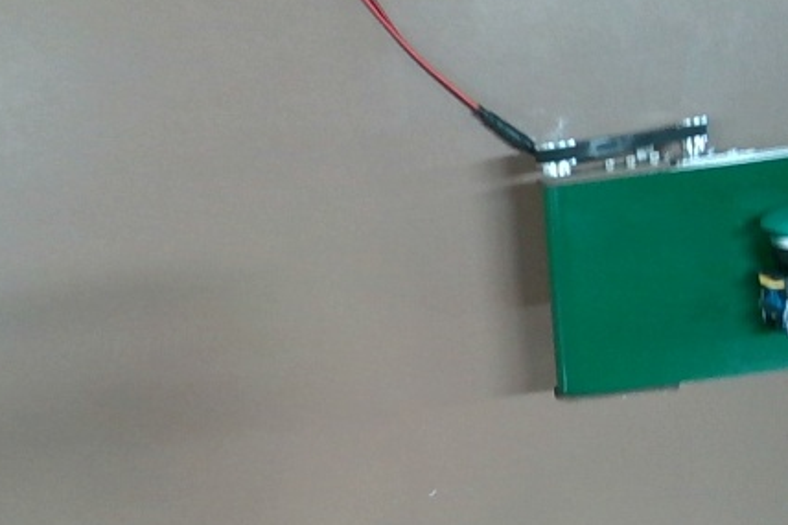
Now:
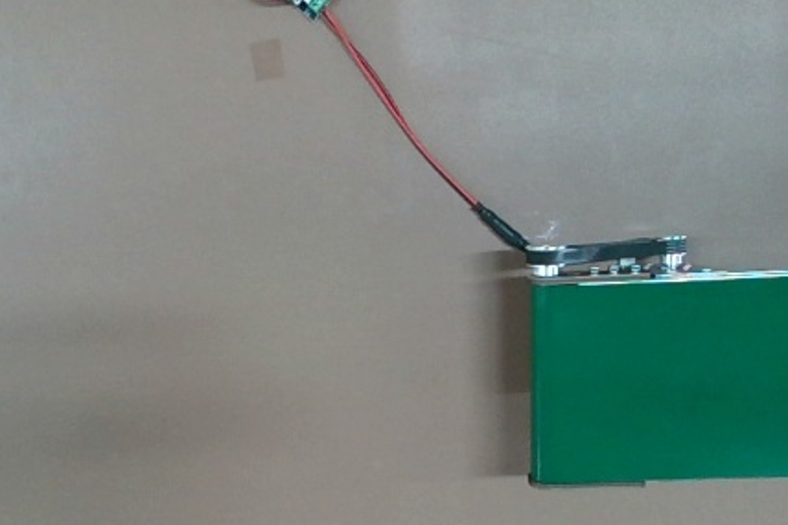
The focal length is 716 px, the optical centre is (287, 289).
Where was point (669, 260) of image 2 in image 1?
[690, 145]
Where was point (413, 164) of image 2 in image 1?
[406, 72]
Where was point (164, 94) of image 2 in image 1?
[134, 23]
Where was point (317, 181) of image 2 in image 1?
[305, 100]
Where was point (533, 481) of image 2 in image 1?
[559, 395]
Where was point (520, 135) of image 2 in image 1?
[518, 27]
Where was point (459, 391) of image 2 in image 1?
[475, 309]
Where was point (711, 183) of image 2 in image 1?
[731, 59]
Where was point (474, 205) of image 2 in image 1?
[475, 109]
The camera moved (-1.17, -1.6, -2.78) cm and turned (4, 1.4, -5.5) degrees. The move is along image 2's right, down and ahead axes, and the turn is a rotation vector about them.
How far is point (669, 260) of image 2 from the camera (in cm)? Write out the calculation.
In image 1: (690, 145)
Lens distortion: small
Without the rotation = (690, 145) rotated by (-4, -1.4, 5.5) degrees = (673, 235)
Parallax in y = 235 - 260 = -25 px
Pixels from centre = 235 - 289 = -54 px
Depth = (focal length * move down - pixels from centre * move ahead) / parallax = (716 * (-1.6) - (-54) * (-2.78)) / (-25) = (-1145.6 - 150.12) / (-25) = -1295.72 / (-25) = 51.8 cm
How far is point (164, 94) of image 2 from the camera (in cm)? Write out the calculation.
In image 1: (134, 23)
Lens distortion: small
Without the rotation = (134, 23) rotated by (-4, -1.4, 5.5) degrees = (143, 63)
Parallax in y = 63 - 94 = -31 px
Pixels from centre = 63 - 289 = -226 px
Depth = (focal length * move down - pixels from centre * move ahead) / parallax = (716 * (-1.6) - (-226) * (-2.78)) / (-31) = (-1145.6 - 628.28) / (-31) = -1773.88 / (-31) = 57.2 cm
